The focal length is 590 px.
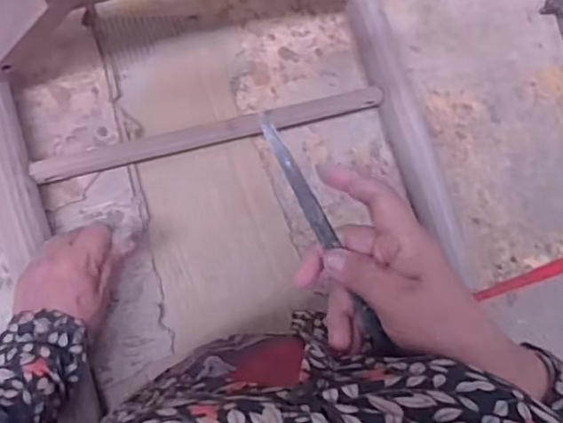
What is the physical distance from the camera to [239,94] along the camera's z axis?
2.115ft

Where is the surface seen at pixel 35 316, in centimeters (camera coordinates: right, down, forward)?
(-19.0, 8.1, 45.3)

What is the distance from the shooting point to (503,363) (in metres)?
0.32

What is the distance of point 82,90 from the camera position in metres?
0.59

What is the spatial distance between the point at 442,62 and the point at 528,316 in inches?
45.05

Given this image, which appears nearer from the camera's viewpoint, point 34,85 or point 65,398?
point 65,398

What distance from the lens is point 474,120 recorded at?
71.5cm

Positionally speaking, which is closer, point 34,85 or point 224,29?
point 34,85

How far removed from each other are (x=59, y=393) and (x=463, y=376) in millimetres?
304

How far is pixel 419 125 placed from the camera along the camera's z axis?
64.3 cm

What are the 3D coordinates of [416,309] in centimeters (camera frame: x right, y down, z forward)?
(7.7, 5.6, 33.3)

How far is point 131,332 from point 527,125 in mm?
534

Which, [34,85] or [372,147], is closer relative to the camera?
[34,85]

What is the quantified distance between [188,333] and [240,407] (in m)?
0.32

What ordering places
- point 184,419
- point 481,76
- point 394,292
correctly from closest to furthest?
point 184,419 < point 394,292 < point 481,76

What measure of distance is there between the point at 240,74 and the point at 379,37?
0.16m

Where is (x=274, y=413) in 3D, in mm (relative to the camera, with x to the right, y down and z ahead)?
(-3, 89, 257)

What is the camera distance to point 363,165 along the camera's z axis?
0.66 m

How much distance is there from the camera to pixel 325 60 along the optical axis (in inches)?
26.94

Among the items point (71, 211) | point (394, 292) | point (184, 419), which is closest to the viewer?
point (184, 419)

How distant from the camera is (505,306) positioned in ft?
5.34

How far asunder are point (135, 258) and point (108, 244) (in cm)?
8.1

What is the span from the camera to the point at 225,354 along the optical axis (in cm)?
39.2
